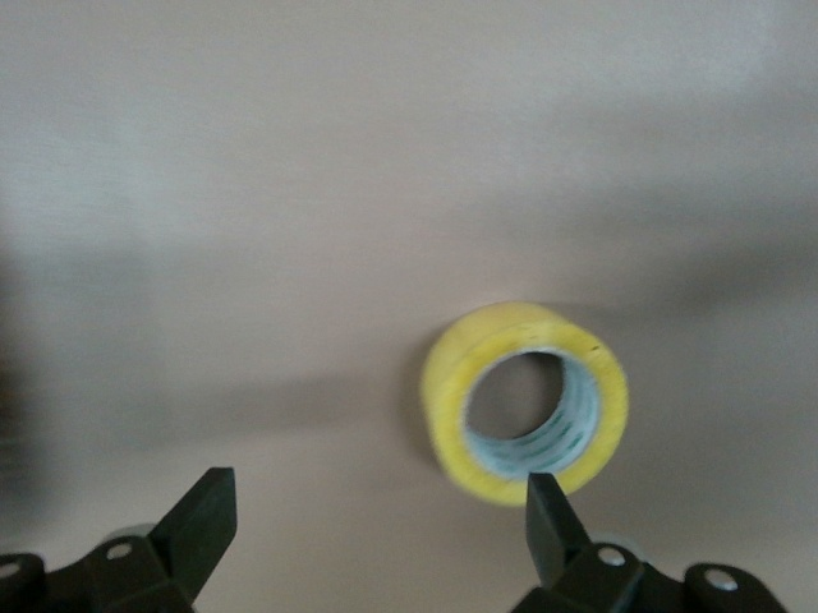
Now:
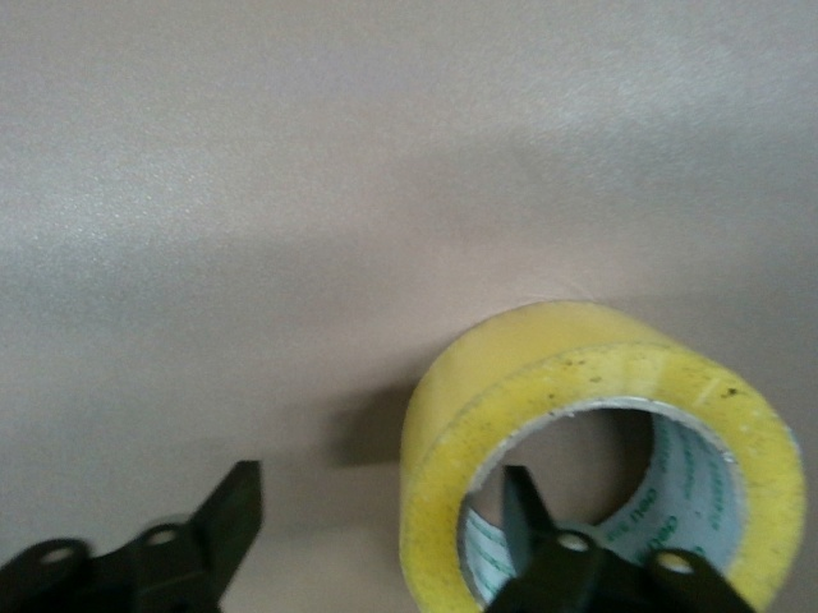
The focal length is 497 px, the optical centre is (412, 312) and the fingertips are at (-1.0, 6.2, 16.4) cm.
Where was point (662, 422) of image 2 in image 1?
[565, 363]
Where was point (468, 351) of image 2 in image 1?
[469, 323]
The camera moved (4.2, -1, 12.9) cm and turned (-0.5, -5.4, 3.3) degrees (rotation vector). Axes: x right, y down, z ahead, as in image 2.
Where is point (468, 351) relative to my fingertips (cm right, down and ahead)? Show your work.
In image 1: (469, 323)
Lens distortion: small
Corrected for the turn = (469, 323) rotated by (0.5, 5.4, -3.3) degrees = (518, 314)
Disparity in x = 518 - 468 = 50 px
Pixels from centre = 518 - 412 = 106 px
Depth = (focal length * move right - pixels from centre * move ahead) / disparity = (497 * 4.2 - 106 * 12.9) / 50 = (2087.4 - 1367.4) / 50 = 720 / 50 = 14.4 cm
Right of the camera = (x - centre x) * depth / focal length = (468 - 412) * 14.4 / 497 = 1.6 cm
Down from the camera = (y - centre y) * depth / focal length = (351 - 312) * 14.4 / 497 = 1.1 cm
Offset = (right, down, depth) - fingertips = (1.6, 1.1, 14.4) - (-1.0, 6.2, 16.4) = (2.6, -5.1, -2.0) cm
Would the fingertips close on that exact spot? no
